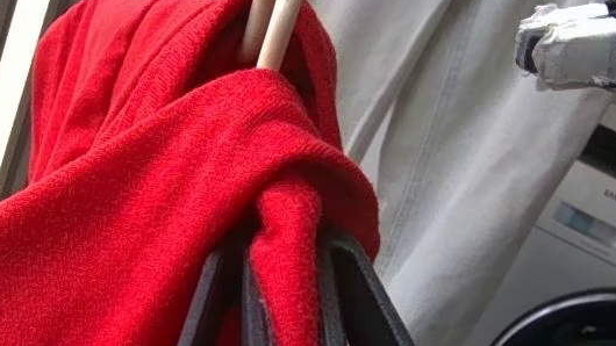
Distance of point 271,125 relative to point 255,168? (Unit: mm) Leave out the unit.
12
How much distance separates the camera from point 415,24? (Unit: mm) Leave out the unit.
717
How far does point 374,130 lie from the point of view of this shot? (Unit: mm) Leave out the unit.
728
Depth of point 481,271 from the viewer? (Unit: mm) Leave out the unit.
719
